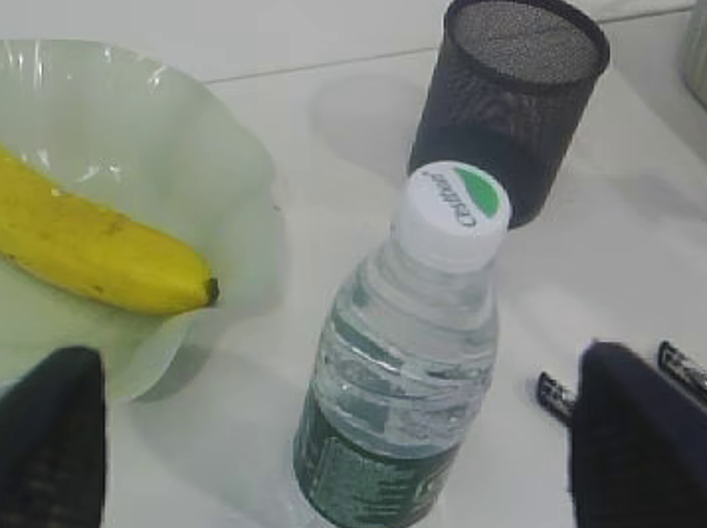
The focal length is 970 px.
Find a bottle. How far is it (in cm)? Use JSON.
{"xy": [406, 352], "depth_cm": 30.0}
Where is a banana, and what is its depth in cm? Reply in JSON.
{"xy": [64, 238], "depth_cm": 42.8}
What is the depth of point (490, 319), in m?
0.309
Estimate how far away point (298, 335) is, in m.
0.455
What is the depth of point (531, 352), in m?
0.468
